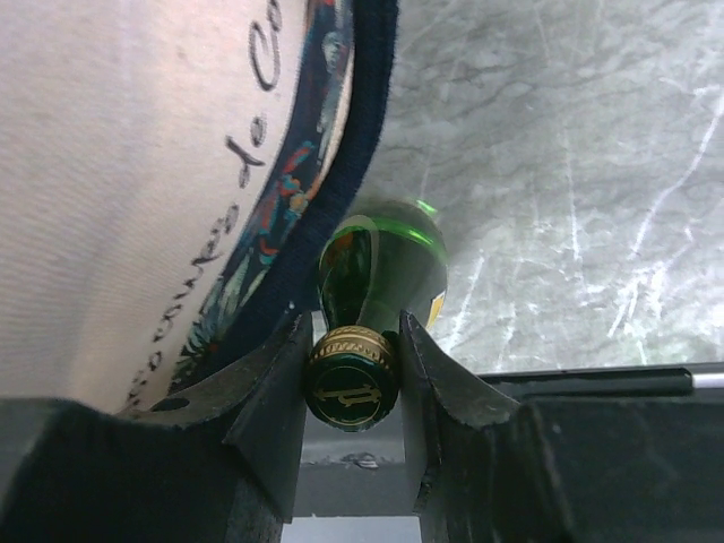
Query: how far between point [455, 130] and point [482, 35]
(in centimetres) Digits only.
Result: 5.6
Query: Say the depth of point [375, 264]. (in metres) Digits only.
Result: 0.189
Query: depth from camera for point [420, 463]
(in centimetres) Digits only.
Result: 9.0
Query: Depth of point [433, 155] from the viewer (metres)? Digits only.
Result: 0.283
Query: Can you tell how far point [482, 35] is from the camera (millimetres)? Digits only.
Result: 260
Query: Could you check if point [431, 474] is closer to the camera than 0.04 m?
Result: Nope
